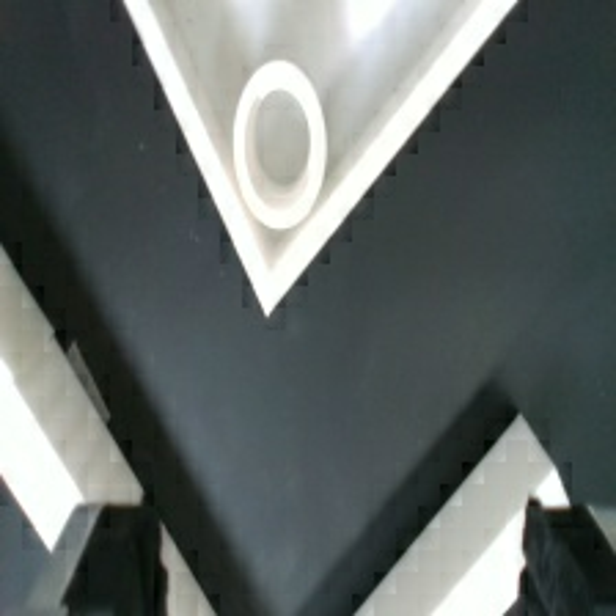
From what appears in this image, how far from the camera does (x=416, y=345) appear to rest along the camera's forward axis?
0.680 ft

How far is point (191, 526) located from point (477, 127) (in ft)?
0.565

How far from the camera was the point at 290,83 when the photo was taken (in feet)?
0.542

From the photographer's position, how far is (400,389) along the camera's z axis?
21.0cm

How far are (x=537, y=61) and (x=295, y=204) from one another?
4.36 inches

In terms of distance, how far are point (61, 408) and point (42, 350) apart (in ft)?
0.055

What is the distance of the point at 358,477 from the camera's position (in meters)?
0.217

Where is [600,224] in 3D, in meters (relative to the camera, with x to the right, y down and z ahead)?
(0.134, -0.021, 0.202)

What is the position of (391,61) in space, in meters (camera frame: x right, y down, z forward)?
(0.033, -0.057, 0.183)

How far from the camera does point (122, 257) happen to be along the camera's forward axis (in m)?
0.194

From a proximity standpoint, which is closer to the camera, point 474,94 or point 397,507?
point 474,94

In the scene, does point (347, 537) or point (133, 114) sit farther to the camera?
point (347, 537)

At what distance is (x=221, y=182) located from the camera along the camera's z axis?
16.5 cm

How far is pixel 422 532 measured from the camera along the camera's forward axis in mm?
224

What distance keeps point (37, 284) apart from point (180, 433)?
0.239ft

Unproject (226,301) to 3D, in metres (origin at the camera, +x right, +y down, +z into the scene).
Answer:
(-0.039, -0.001, 0.199)

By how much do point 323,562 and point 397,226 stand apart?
10.4 cm

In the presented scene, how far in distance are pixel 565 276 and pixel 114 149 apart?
0.206m

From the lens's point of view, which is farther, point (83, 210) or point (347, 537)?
point (347, 537)

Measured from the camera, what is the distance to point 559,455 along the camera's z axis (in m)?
0.221

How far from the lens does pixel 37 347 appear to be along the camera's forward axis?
0.623 ft
